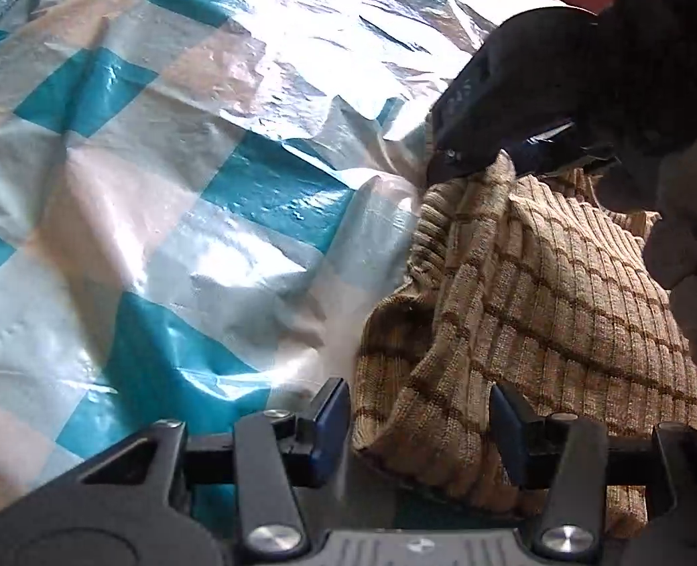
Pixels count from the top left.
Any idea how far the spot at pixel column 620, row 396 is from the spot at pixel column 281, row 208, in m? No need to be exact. Straight line: 0.16 meters.
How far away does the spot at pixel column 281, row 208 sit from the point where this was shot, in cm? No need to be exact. 20 centimeters, roughly.
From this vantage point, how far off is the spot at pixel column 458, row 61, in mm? 364 millimeters, roughly.
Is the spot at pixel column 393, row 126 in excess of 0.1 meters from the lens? yes
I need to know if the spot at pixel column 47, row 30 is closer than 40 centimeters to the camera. yes
